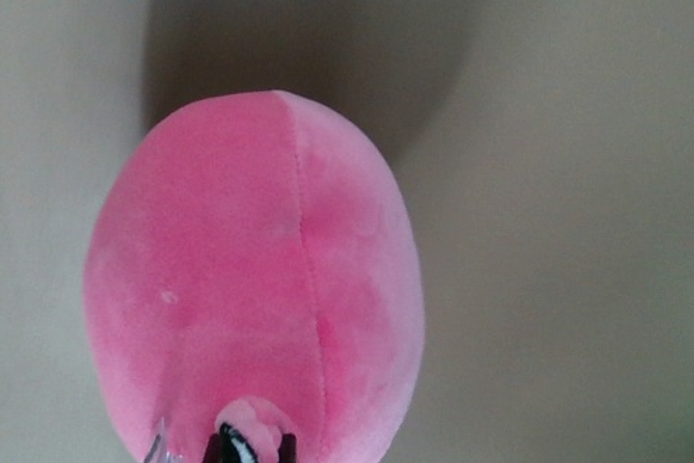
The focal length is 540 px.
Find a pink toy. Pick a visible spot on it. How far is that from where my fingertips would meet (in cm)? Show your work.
Where the fingertips would meet: pixel (252, 462), depth ~ 16.4 cm
Pink toy: pixel (254, 286), depth ~ 16.2 cm
Ahead = object depth - fingertip depth = 16.2 - 16.4 = -0.2 cm
Right of the fingertips ~ 0.1 cm
Down from the fingertips ~ -5.3 cm
Total distance = sqrt(ahead**2 + right**2 + down**2) = sqrt((-0.2)**2 + 0.1**2 + (-5.3)**2) = 5.3 cm
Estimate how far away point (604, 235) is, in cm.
37.0
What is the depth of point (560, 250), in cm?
37.6
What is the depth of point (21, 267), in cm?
33.5
